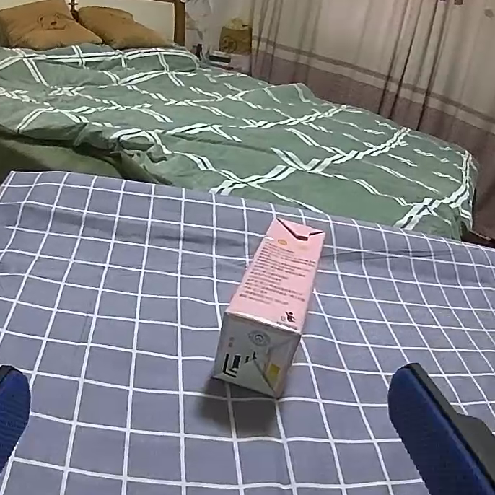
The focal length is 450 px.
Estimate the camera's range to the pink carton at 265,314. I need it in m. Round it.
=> 0.22m from the camera.
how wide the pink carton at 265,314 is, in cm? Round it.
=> That'd be about 4cm.
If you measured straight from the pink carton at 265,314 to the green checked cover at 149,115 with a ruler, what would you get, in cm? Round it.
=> Estimated: 123cm.
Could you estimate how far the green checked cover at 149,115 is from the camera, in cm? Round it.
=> It's about 134cm away.
